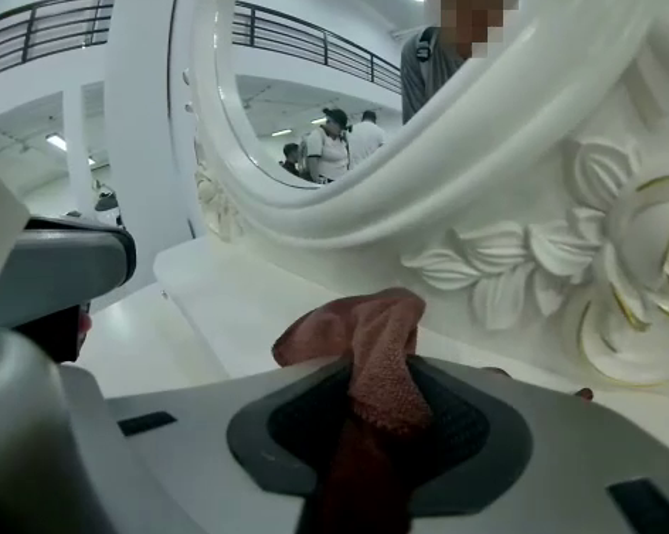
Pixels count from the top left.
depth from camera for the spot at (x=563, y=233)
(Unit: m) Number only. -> 0.057
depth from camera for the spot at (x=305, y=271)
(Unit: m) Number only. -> 0.222
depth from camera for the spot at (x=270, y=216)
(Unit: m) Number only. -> 0.195
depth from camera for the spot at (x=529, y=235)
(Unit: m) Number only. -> 0.069
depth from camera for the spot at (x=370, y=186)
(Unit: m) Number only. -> 0.105
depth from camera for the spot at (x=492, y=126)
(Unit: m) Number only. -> 0.056
